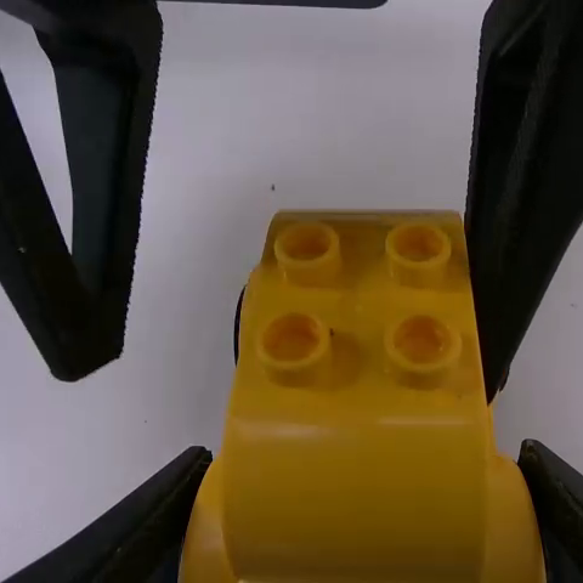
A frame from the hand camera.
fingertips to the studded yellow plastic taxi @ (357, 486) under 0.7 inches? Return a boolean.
false
